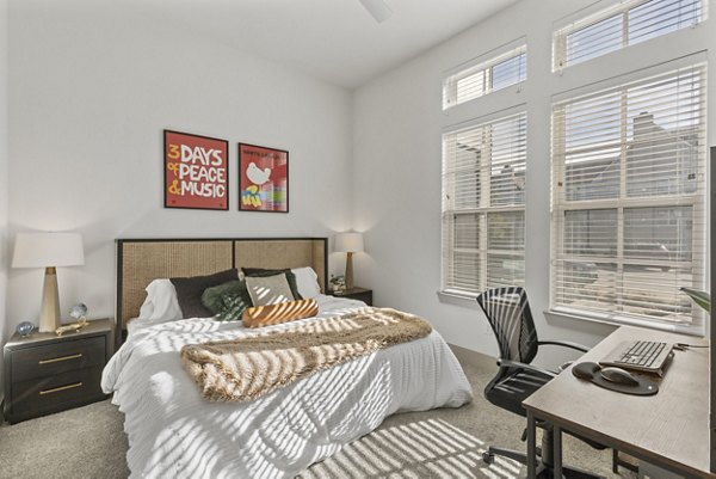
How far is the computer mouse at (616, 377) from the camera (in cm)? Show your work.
Opposite edges: (600, 372), (637, 380)
Real span ≈ 13.9 cm
Apparent span = √((637 - 600)² + (380 - 372)²) = 38 px
Focal length ≈ 350 px
Depth = focal length × real span / apparent span = 350 × 13.9 / 38 = 128.0 cm
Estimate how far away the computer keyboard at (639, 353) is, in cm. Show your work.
Opposite edges: (619, 353), (667, 355)
Real span ≈ 21.2 cm
Apparent span = √((667 - 619)² + (355 - 353)²) = 48 px
Depth = focal length × real span / apparent span = 350 × 21.2 / 48 = 154.6 cm
